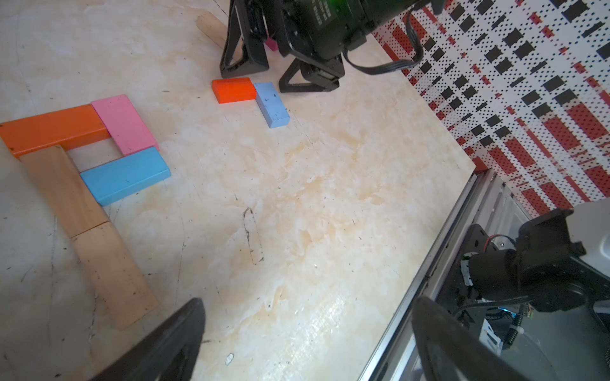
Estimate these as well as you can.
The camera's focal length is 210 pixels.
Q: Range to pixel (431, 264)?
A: Somewhere near 323 mm.
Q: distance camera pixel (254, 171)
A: Close to 257 mm.
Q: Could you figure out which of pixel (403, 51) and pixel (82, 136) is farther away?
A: Looks like pixel (403, 51).
